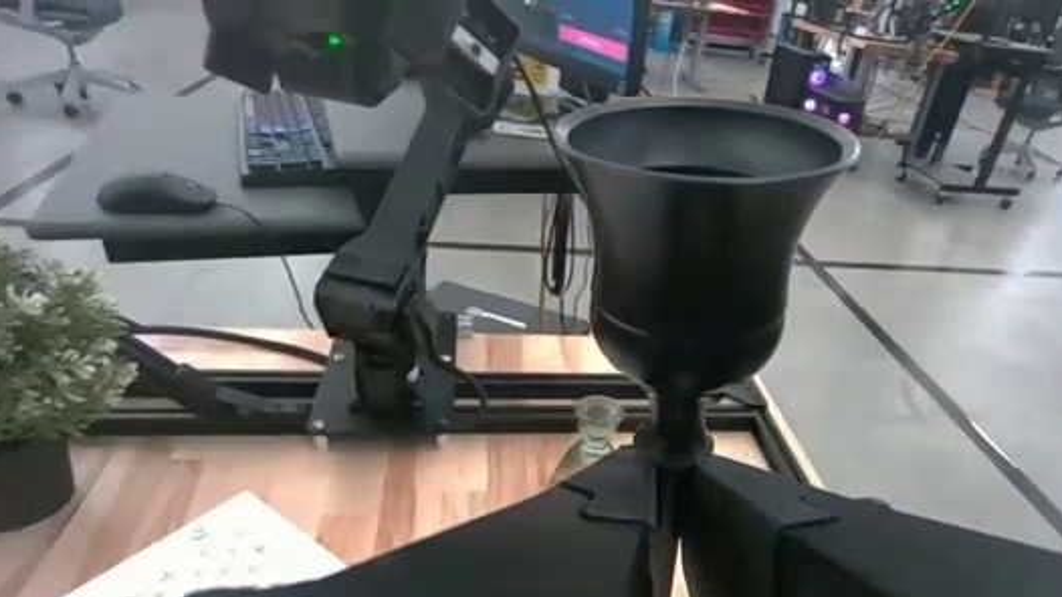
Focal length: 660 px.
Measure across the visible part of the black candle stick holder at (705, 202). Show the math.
Actual size ≈ 4.1 cm
Opposite edges: (710, 99), (710, 390)
Apparent size = 390 − 99 = 291 px
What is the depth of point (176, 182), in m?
0.80
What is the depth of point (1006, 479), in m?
2.14
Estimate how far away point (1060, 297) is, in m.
3.48
